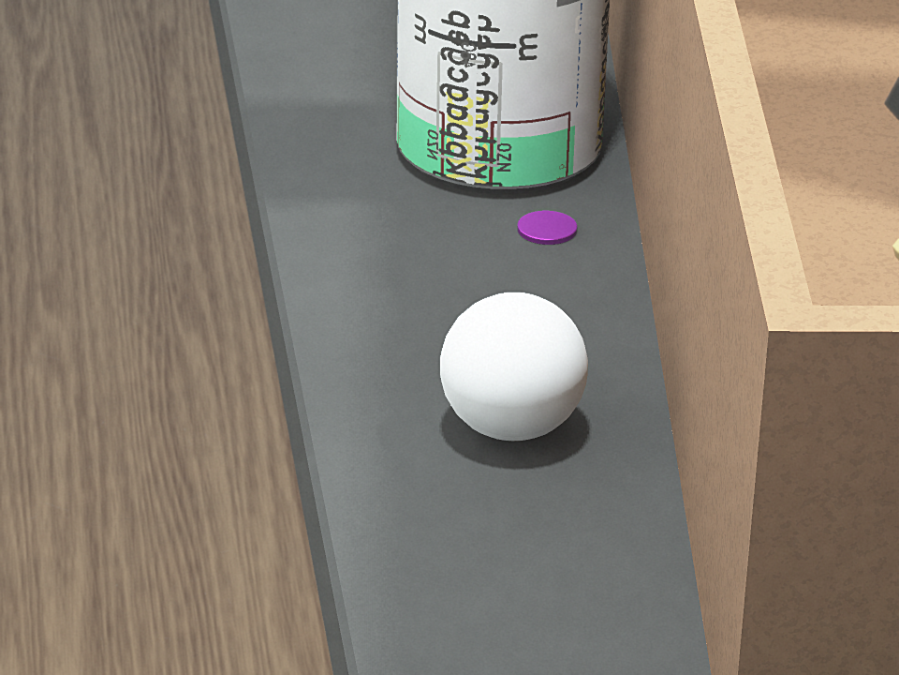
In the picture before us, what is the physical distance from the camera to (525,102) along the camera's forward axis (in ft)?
2.808

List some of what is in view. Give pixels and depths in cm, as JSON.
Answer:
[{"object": "coin", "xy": [547, 227], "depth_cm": 85.4}]

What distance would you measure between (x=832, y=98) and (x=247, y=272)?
5.730ft

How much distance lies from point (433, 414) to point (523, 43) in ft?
0.451

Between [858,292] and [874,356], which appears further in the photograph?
[858,292]

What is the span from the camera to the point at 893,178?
88.3 centimetres

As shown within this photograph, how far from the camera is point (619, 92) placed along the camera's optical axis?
0.933 metres

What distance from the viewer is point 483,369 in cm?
73.3

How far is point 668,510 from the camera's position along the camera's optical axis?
730mm

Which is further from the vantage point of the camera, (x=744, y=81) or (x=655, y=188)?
(x=655, y=188)

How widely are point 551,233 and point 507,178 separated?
0.028 m

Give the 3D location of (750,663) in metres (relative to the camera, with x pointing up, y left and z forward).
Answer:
(-0.072, -0.067, 0.621)

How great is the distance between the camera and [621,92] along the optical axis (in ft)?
3.038

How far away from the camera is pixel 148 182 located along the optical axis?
279.7cm

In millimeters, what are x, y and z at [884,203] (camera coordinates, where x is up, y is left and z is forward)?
(41, -135, 869)

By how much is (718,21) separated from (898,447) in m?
0.155

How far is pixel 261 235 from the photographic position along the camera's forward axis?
86.5 cm
